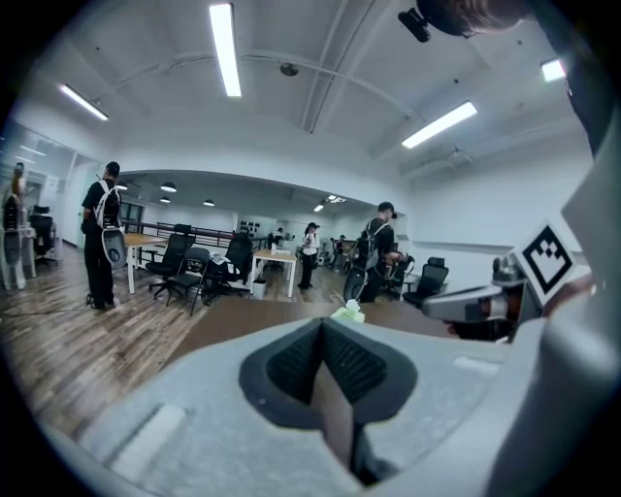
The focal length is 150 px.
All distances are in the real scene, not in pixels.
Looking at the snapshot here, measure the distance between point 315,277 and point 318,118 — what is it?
3.98 meters

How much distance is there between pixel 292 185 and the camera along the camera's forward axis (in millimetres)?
2660

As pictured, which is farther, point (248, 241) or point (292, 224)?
point (292, 224)

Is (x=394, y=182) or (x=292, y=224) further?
(x=292, y=224)

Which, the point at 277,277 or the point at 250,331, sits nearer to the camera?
the point at 250,331

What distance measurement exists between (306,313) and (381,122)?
10.457 ft

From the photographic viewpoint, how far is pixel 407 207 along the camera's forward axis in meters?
3.27

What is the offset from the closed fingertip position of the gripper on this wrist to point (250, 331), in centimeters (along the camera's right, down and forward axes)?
(-25.2, 26.5, 37.6)

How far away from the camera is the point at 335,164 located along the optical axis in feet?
9.05

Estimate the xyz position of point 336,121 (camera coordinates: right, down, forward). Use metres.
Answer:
(0.401, -2.424, 2.290)

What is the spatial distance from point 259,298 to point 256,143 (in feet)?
9.53

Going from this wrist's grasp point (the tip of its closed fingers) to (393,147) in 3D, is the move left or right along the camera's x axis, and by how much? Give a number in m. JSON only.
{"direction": "right", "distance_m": 1.530}

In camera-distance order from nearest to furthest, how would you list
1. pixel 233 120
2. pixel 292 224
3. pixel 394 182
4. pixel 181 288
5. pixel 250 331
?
1. pixel 250 331
2. pixel 181 288
3. pixel 233 120
4. pixel 394 182
5. pixel 292 224

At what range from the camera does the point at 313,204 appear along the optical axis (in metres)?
4.87

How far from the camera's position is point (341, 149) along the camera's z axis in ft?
9.10

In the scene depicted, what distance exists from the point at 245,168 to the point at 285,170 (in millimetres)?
758

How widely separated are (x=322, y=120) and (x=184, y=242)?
128.69 inches

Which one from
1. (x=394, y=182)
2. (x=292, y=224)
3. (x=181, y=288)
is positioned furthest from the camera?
(x=292, y=224)

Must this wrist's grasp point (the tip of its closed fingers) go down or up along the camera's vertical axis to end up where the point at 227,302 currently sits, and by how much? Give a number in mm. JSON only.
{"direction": "down", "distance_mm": 229}

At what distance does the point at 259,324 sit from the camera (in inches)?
21.32

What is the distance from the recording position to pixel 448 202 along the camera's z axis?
235.3cm

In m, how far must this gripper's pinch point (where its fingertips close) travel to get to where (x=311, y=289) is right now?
3.25

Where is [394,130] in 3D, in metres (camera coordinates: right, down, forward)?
(1.504, -2.236, 2.145)

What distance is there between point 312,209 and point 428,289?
3.99 meters

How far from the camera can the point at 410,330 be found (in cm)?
58.3

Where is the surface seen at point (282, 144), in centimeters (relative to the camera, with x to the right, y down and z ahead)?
(-63.3, -202.4, 247.5)

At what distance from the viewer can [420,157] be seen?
8.393 feet
